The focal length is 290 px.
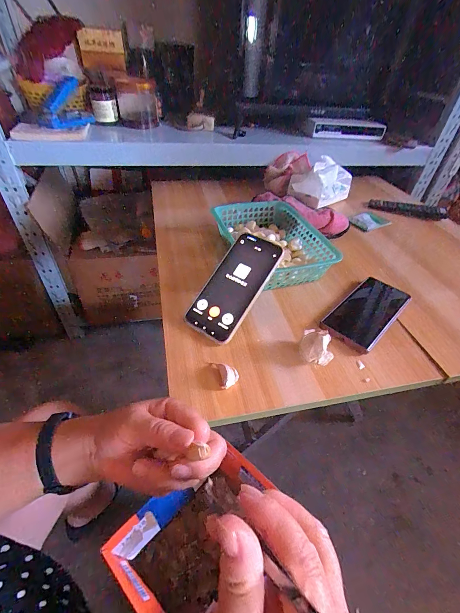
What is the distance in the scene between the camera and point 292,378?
14.41 inches

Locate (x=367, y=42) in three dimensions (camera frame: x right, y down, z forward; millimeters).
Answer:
(329, -631, 704)

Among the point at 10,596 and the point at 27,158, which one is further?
the point at 27,158

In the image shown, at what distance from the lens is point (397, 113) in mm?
803

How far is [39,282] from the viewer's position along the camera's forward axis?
0.86 metres

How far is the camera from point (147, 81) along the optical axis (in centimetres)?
69.1

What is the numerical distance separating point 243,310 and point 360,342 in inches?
6.61

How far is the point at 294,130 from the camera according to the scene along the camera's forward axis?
2.795 ft

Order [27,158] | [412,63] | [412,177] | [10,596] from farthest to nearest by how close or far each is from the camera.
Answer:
[412,177] → [412,63] → [27,158] → [10,596]

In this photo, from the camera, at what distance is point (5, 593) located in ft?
1.09

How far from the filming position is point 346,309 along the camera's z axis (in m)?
0.45

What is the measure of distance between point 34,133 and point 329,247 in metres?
0.65

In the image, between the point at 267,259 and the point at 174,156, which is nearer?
the point at 267,259

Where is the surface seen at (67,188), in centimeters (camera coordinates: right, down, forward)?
(-47.4, -34.5, 86.0)

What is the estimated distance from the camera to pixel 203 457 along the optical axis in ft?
0.71

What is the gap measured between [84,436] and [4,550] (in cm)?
19.2

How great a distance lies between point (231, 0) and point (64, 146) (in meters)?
0.42

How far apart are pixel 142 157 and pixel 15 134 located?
260 millimetres

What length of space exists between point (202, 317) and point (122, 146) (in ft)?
1.62

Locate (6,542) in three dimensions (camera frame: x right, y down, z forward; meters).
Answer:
(-0.245, 0.259, 0.323)

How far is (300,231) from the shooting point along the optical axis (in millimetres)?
567

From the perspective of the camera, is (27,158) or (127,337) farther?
(127,337)

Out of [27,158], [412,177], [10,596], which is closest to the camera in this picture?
[10,596]
